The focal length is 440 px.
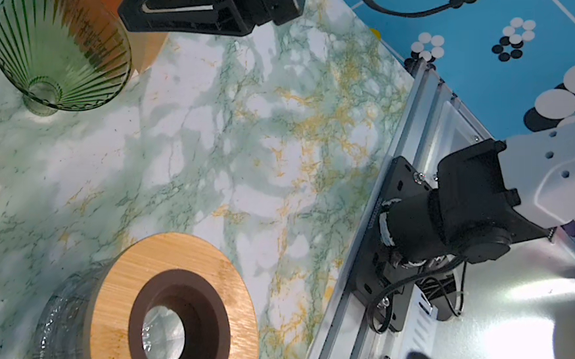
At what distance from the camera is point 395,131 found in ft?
2.082

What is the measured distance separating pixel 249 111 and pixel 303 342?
214 millimetres

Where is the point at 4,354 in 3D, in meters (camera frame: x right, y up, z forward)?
(-0.180, -0.106, 0.263)

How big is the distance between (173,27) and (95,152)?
0.489ft

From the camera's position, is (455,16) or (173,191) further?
(455,16)

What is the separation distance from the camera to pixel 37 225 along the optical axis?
0.295 meters

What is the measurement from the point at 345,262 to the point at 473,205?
126mm

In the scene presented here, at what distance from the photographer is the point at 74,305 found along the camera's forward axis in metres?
0.256

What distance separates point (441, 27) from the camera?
2.331 ft

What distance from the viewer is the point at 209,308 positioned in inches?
9.89

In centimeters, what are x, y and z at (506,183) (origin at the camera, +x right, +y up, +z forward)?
(18.1, 0.0, 44.1)

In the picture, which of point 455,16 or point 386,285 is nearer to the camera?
point 386,285

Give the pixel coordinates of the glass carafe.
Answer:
[116, 302]

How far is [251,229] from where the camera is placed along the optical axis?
42.6 cm

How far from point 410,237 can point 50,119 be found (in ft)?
1.231

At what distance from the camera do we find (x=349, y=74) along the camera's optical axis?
2.012 ft

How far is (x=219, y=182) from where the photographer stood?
41.8 cm
